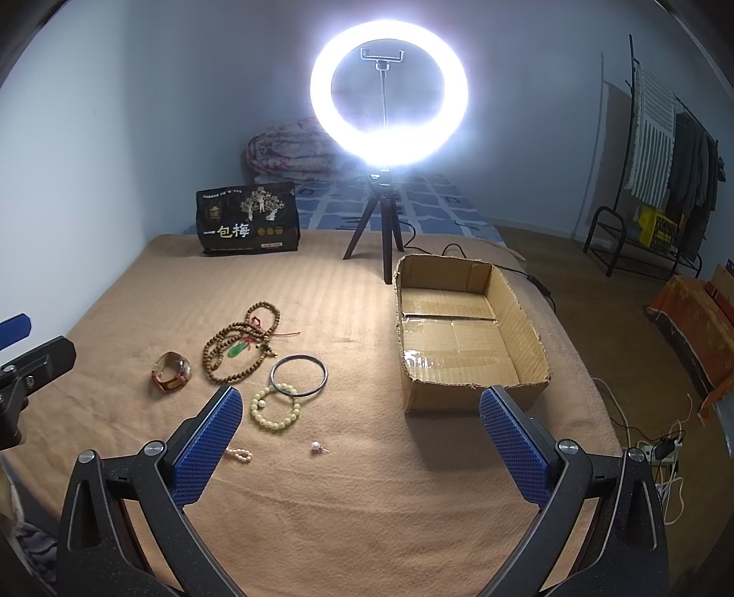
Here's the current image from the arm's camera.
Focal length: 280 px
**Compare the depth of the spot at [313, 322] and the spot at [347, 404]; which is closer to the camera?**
spot at [347, 404]

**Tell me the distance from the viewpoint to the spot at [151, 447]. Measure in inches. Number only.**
2.4

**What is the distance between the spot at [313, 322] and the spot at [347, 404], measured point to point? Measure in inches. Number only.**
6.0

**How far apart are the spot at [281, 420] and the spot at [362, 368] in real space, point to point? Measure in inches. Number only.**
4.7

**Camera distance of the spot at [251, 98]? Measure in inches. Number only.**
40.8

